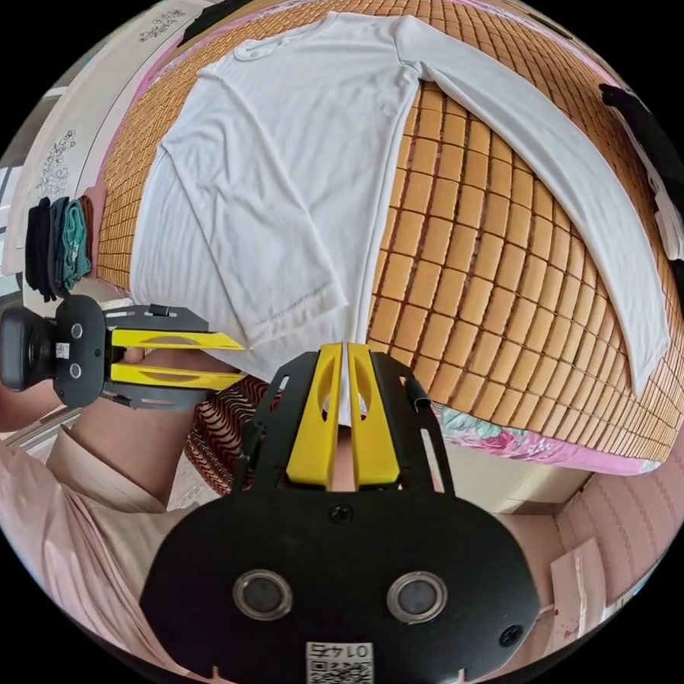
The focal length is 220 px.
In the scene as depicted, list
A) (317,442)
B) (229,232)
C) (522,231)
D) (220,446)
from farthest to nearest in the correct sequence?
(220,446) → (229,232) → (522,231) → (317,442)

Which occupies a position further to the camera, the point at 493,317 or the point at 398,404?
the point at 493,317

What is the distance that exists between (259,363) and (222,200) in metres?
0.213

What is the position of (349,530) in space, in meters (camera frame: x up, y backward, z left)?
(-0.044, -0.040, -0.002)

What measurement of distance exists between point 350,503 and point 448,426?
0.202 m

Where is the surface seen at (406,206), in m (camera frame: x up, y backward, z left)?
(0.121, -0.166, -0.057)

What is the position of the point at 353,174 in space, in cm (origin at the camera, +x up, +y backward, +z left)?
(15.5, -16.5, -1.1)

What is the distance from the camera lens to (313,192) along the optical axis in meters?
0.181

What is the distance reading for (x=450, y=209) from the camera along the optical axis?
15.5 cm

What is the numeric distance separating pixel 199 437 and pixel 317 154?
1.687ft

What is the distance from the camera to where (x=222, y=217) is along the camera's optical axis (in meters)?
0.218

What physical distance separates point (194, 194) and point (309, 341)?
273 mm

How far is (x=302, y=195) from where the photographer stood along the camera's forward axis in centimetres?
18.5

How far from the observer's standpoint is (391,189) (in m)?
0.159

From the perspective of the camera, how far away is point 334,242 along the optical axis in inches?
7.35

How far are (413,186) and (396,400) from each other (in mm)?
185

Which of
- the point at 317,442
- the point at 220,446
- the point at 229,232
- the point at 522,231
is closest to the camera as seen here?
the point at 317,442

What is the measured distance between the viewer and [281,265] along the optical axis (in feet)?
0.685

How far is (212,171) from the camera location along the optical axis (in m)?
0.209

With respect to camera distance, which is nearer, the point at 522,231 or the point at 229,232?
the point at 522,231

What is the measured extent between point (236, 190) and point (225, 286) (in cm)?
11.8

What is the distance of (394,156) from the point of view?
0.486 feet

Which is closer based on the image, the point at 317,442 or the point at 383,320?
the point at 317,442
